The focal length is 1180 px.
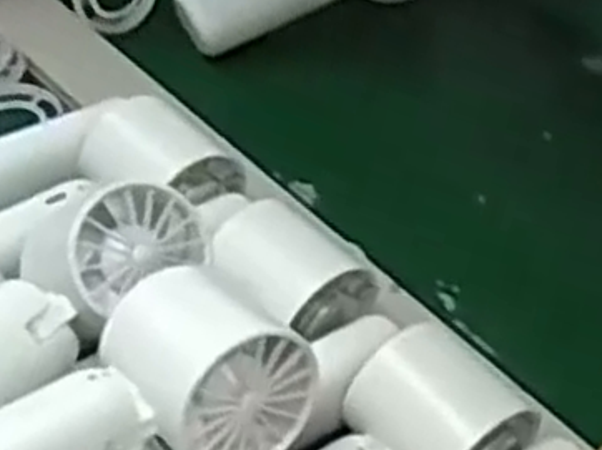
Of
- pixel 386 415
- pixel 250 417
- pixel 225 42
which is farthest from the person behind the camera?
pixel 225 42

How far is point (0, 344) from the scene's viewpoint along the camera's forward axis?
41.2cm

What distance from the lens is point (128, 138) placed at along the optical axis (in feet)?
1.74

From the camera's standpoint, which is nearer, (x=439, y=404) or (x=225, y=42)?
(x=439, y=404)

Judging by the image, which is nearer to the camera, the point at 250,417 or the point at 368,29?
the point at 250,417

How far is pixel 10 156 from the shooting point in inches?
20.97

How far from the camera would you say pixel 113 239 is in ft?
1.40

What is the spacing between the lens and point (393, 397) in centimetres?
44.0

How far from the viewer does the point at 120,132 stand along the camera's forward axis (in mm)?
535

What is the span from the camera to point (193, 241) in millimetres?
446

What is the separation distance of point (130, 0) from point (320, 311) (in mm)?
272

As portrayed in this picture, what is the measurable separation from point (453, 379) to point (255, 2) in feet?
0.89

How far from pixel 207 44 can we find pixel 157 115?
0.321 ft

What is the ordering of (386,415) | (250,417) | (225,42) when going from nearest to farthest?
1. (250,417)
2. (386,415)
3. (225,42)

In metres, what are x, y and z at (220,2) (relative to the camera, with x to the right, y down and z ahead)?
(-0.042, -0.118, 0.633)

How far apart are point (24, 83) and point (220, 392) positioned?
299mm

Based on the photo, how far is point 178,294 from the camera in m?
0.42

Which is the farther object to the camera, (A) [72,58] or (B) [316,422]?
(A) [72,58]

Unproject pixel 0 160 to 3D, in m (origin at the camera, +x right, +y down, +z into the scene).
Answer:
(-0.131, -0.028, 0.531)

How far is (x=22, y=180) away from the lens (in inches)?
20.87

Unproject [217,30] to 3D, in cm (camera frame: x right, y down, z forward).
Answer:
(-4.4, -10.3, 63.2)

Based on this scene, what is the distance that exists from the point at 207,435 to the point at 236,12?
309mm

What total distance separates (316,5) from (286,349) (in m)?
0.31
